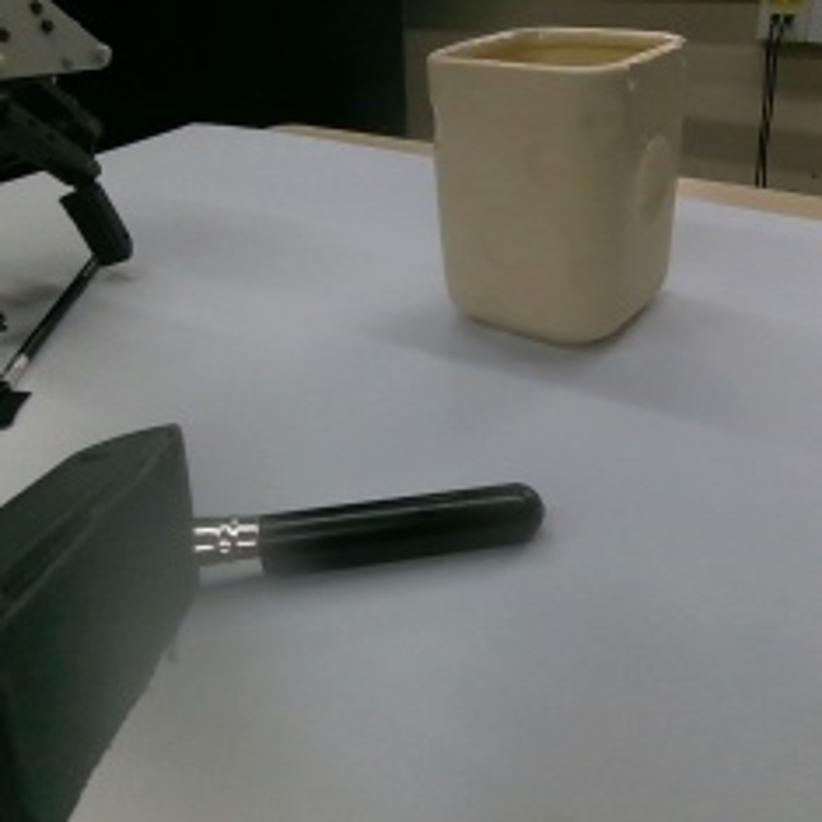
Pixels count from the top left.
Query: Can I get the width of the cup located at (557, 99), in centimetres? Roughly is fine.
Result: 9
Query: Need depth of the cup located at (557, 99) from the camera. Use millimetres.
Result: 253
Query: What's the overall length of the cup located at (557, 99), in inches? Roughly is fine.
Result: 5
